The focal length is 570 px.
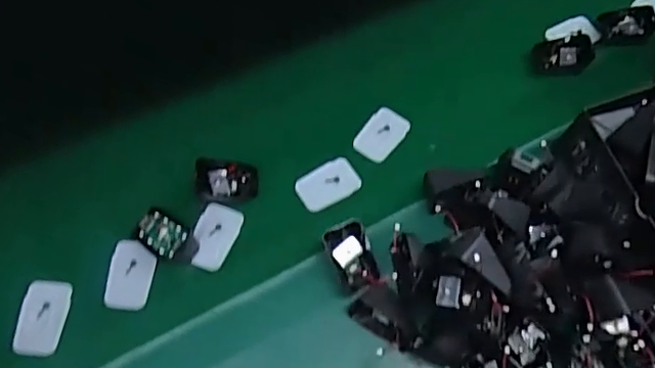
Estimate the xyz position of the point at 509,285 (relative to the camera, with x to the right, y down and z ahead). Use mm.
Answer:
(165, 92, 522)

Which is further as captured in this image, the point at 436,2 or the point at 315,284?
the point at 436,2

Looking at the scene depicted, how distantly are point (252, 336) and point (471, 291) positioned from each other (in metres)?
0.221

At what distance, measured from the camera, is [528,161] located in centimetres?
60.8

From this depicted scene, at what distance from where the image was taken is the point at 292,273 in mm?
605

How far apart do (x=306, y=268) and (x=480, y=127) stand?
50.8cm

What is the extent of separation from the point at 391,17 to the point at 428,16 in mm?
63

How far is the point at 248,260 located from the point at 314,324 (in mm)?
104

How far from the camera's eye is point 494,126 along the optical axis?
98.1 centimetres

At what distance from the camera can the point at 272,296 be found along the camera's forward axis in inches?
23.38

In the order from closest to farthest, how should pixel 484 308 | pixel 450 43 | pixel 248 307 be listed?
1. pixel 484 308
2. pixel 248 307
3. pixel 450 43

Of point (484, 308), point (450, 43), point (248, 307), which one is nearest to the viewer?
point (484, 308)

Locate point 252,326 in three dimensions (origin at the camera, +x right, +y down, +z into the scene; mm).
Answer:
(-76, 144, 582)

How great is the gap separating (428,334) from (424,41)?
568mm

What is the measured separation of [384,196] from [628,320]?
280 mm

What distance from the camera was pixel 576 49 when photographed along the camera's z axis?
0.740 metres

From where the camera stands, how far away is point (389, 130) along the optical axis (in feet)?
2.292

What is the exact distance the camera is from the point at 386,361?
57.1cm

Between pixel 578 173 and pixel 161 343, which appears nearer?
pixel 161 343

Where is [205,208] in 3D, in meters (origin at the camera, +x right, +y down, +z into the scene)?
(-0.134, 0.026, 0.632)

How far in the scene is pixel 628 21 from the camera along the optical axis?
77.2 cm

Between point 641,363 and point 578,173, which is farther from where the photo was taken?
point 578,173

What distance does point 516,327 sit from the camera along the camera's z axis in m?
0.579
